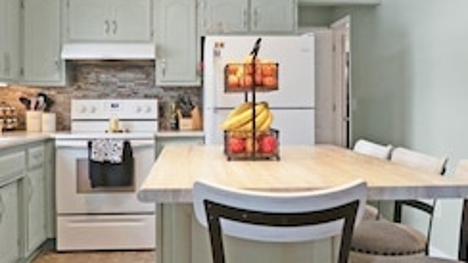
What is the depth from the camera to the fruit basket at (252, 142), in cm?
199.5
